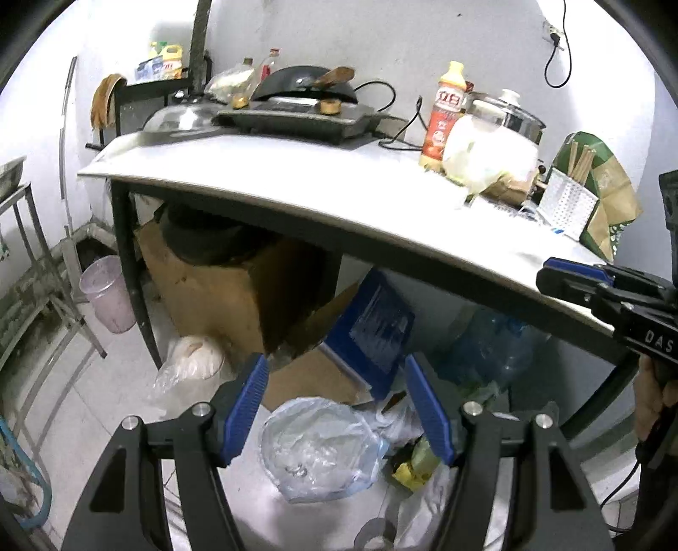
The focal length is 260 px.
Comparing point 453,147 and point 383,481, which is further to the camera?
point 383,481

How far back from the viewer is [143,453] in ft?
0.17

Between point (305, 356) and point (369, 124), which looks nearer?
point (305, 356)

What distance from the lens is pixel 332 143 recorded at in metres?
0.47

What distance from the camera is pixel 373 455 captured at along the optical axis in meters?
0.46

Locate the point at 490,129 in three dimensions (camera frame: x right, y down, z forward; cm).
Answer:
(26.5, -27.2, 32.4)

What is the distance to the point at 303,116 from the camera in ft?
1.34

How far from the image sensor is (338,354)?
46.3 centimetres

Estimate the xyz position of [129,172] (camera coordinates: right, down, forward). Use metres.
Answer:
(-0.330, -0.188, 0.290)

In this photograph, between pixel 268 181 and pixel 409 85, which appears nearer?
pixel 268 181

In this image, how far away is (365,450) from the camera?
1.502 ft

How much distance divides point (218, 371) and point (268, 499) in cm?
39.9

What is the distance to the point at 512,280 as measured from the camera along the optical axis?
0.20 m

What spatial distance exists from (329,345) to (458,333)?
46.8 centimetres

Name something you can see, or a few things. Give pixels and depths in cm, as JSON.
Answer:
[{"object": "blue carton", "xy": [376, 326], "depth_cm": 55.1}]

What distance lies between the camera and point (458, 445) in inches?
2.46

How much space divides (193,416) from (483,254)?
252 mm

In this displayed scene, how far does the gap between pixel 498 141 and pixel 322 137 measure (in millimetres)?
341
